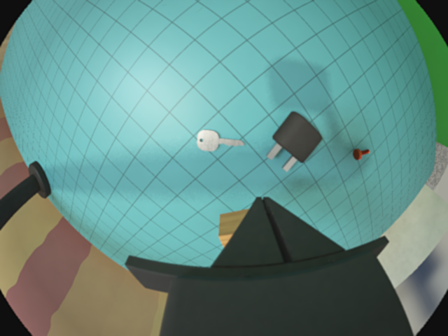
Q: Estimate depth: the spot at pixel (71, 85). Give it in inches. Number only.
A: 4.7
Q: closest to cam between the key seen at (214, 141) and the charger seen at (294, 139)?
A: charger
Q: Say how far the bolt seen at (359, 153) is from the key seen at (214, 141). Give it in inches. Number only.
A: 6.7
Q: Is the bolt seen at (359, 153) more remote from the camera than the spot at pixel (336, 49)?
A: yep
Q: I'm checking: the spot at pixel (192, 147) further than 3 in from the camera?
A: yep
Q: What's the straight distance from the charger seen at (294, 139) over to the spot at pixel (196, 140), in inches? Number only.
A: 3.7
